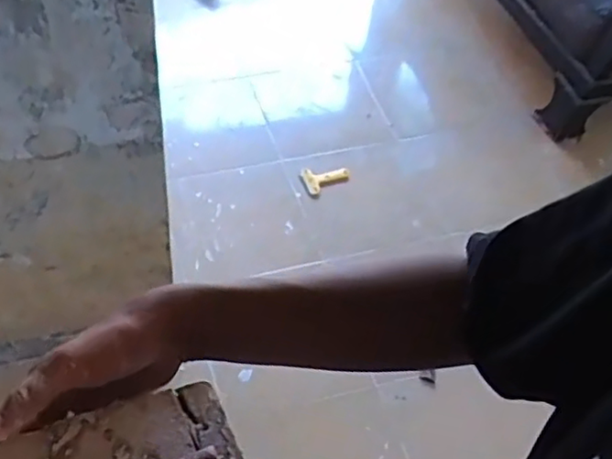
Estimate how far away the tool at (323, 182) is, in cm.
189.5
